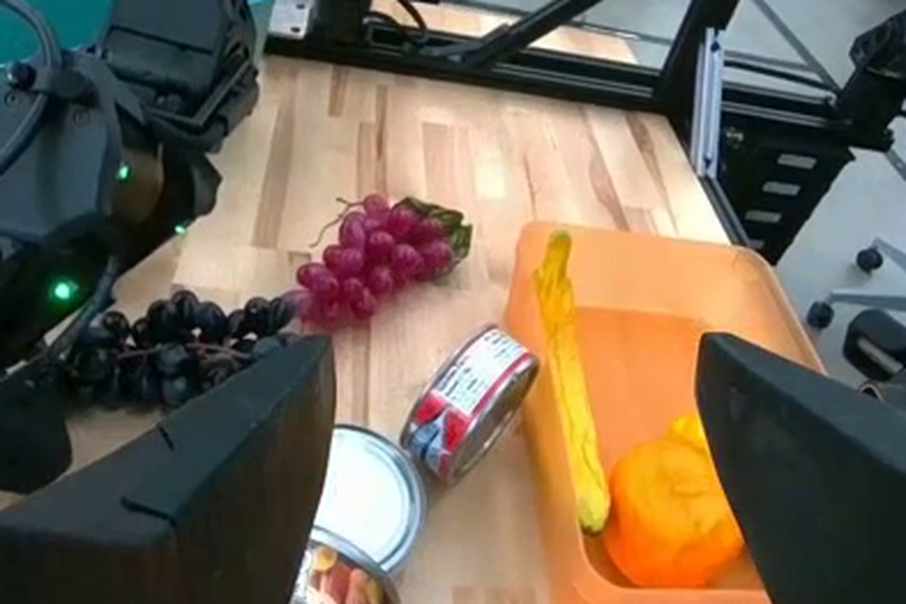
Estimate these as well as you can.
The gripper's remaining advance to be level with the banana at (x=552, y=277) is 33.0 centimeters.
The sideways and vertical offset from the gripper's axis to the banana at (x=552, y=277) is 5.0 centimeters to the right and 13.0 centimeters down.
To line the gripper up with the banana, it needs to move 5.0 centimeters to the right.
